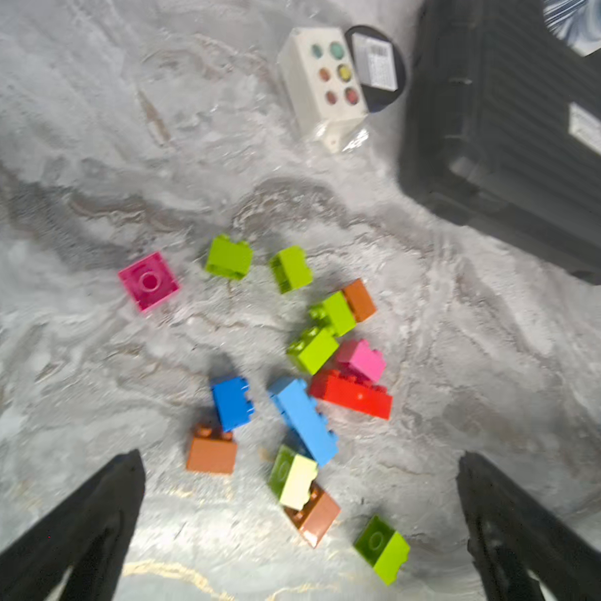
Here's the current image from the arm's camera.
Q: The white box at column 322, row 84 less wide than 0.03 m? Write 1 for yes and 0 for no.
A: 0
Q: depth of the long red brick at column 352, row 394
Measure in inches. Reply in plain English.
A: Relative to the camera, the long red brick at column 352, row 394 sits at a depth of 10.9 in.
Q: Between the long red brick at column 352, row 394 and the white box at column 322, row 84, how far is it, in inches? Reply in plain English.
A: The white box at column 322, row 84 and the long red brick at column 352, row 394 are 10.2 in apart.
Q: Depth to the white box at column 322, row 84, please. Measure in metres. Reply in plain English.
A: Looking through the camera, the white box at column 322, row 84 is about 0.308 m away.
